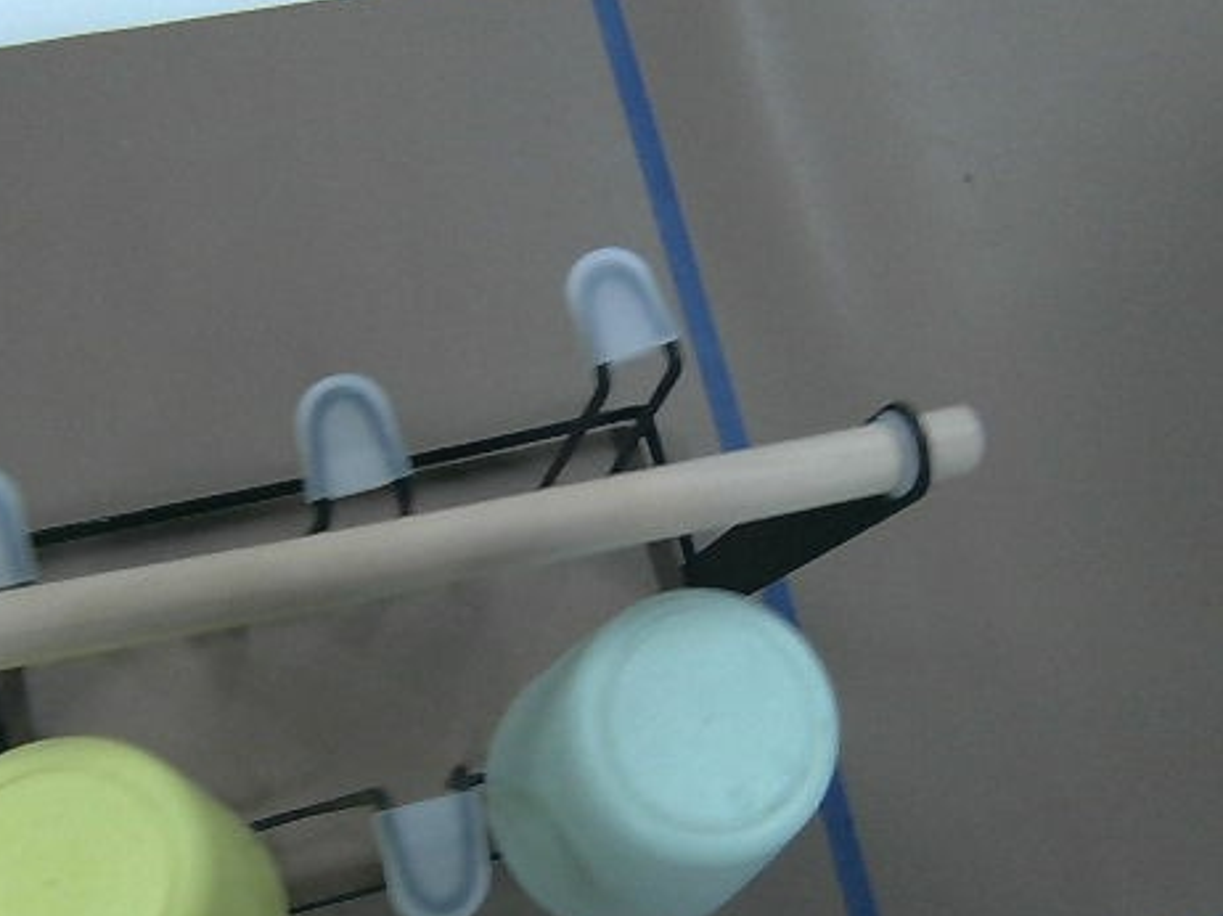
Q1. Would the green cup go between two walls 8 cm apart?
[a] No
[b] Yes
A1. b

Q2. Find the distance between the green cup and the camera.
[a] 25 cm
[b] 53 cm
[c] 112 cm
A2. a

